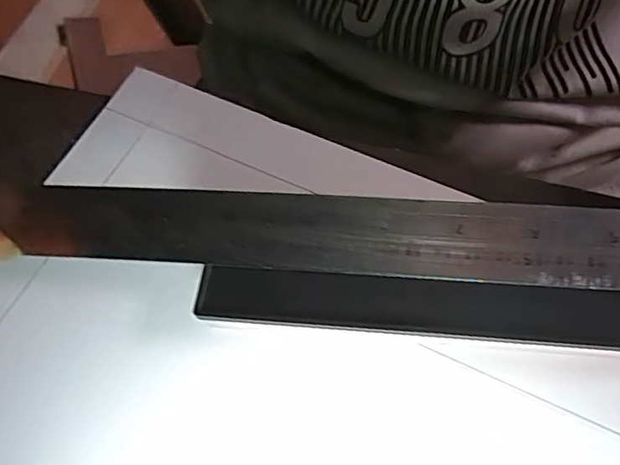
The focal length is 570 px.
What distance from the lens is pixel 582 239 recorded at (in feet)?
0.578

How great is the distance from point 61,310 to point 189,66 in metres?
1.140

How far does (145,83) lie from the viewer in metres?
0.275

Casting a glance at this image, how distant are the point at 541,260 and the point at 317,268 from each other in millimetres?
75

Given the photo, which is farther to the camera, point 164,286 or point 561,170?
point 561,170

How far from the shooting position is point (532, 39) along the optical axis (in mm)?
292

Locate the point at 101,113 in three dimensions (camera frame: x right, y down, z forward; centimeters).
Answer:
(-8.7, -5.1, 27.3)

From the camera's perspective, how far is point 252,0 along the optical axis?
0.383 metres

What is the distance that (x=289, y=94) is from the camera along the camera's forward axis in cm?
40.9

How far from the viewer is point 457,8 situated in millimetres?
276

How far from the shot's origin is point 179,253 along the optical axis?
0.680 ft

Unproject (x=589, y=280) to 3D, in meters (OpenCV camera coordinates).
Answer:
(0.090, 0.015, 0.170)

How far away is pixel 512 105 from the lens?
1.080ft

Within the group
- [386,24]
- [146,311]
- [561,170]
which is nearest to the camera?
[146,311]

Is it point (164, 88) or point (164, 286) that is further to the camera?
point (164, 88)

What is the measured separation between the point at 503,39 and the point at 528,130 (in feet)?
0.235

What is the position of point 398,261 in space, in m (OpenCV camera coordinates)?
(0.031, 0.010, 0.189)

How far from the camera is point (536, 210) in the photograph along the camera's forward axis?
18.4cm

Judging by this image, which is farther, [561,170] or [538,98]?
[561,170]

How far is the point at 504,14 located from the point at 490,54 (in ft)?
0.093

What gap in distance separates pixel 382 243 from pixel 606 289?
7.5 centimetres

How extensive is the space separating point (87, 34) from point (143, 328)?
3.328 ft

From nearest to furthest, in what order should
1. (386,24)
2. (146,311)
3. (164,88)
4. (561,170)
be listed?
(146,311) < (164,88) < (386,24) < (561,170)
